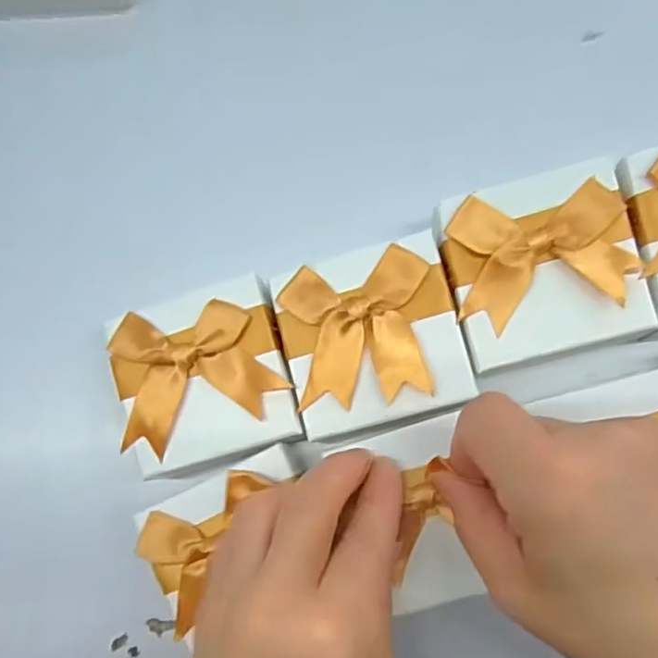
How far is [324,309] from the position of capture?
25.1 centimetres

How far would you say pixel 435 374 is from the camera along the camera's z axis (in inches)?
9.69

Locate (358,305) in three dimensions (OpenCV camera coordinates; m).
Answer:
(0.011, -0.007, 0.251)

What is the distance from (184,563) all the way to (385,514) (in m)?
0.09

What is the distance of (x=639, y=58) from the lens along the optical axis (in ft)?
0.94

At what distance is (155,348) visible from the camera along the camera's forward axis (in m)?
0.26

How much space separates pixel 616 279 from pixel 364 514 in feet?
0.42

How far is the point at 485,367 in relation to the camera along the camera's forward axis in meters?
0.25

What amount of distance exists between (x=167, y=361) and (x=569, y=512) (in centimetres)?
16.2

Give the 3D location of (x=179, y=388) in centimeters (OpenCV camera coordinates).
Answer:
(-6.1, 2.5, 25.4)

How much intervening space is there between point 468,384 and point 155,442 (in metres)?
0.13

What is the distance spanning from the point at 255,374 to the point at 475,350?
8.7 centimetres

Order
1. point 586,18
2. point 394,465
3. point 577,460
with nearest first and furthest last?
point 577,460 < point 394,465 < point 586,18

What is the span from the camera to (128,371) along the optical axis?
26.0cm

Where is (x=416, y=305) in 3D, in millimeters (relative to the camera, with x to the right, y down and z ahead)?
(34, -7, 252)

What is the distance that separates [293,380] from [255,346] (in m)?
0.02

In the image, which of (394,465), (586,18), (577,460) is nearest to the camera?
(577,460)

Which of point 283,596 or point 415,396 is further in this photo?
point 415,396

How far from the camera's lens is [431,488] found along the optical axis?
0.772 feet

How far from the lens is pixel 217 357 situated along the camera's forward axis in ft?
0.84

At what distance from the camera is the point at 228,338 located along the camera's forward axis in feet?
0.84

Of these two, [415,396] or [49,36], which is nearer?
[415,396]
